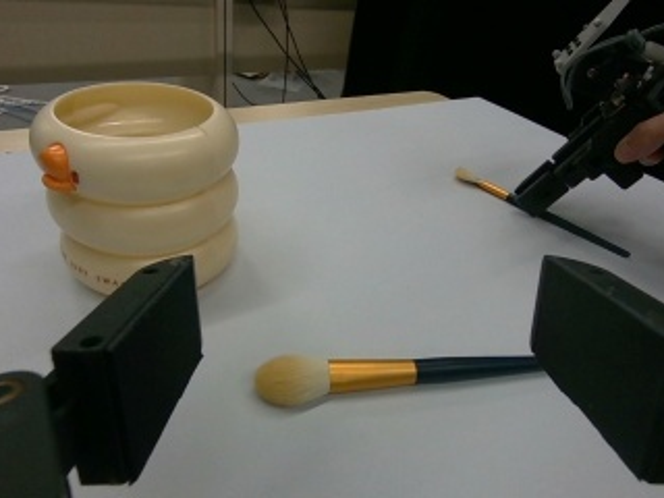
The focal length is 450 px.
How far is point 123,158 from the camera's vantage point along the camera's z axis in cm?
20.3

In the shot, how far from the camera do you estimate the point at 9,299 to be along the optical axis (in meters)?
0.247

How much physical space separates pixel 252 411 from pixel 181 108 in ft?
0.594

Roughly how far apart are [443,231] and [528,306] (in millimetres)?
92

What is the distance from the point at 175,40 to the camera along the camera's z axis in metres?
1.579

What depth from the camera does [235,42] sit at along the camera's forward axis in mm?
1687

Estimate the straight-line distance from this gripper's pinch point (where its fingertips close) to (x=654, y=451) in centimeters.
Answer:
6.5

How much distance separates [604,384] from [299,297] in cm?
21.2

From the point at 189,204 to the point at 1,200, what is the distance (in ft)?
0.614

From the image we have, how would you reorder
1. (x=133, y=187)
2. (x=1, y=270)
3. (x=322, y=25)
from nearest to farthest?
(x=133, y=187), (x=1, y=270), (x=322, y=25)

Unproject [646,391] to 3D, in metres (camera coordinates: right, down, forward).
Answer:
(0.050, 0.022, 0.071)

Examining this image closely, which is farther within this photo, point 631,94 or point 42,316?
point 631,94

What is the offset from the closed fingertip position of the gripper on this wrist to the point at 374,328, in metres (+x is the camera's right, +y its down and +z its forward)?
(0.016, 0.040, 0.154)

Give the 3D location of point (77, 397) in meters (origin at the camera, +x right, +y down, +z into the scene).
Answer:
(-0.038, 0.022, 0.066)

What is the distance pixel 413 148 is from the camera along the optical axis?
19.51 inches

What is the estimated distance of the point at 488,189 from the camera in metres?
0.430

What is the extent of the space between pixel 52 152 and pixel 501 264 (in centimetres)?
29.4

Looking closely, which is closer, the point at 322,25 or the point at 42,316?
the point at 42,316

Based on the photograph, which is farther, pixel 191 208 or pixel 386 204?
pixel 386 204

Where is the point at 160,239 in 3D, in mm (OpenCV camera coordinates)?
(-88, -5, 231)

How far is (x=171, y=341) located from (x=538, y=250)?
1.115ft

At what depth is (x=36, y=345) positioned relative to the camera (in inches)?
8.88

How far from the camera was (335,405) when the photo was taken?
0.222 meters

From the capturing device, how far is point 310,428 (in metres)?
0.210

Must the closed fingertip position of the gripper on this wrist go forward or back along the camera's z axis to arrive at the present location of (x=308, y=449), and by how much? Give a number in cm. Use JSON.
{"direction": "forward", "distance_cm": 8.8}

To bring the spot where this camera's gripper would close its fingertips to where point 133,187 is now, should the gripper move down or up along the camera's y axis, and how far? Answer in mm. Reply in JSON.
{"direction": "up", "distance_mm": 36}

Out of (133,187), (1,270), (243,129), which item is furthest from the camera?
(243,129)
